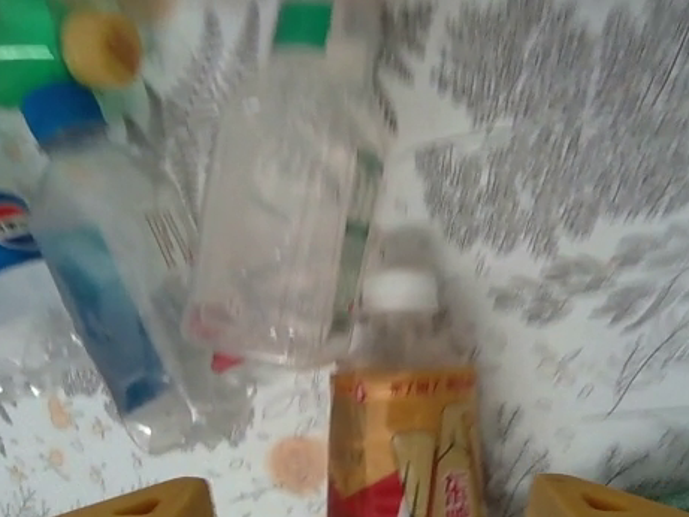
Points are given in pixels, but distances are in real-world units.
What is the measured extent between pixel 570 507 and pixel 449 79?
7.83 inches

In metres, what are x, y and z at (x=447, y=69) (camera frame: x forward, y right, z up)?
(0.243, 0.042, 0.077)

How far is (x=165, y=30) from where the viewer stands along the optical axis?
282 millimetres

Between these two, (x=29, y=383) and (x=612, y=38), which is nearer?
(x=612, y=38)

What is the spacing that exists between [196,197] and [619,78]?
0.190 m

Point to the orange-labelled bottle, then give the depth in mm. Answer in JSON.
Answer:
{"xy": [410, 489], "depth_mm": 202}

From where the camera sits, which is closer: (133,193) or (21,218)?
(133,193)

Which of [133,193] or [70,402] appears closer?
[133,193]

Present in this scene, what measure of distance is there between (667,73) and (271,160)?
0.151 m

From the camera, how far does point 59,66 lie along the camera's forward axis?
0.254 meters

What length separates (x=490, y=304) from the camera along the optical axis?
9.69 inches

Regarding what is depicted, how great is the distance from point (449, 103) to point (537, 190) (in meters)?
0.051

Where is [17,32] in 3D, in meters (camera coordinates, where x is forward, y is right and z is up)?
(0.249, -0.133, 0.092)

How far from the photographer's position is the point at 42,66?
25.4cm

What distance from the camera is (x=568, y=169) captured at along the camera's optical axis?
0.762 ft

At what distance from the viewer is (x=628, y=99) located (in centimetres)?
22.3

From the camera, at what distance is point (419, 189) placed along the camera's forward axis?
0.251m

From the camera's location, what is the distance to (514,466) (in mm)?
249
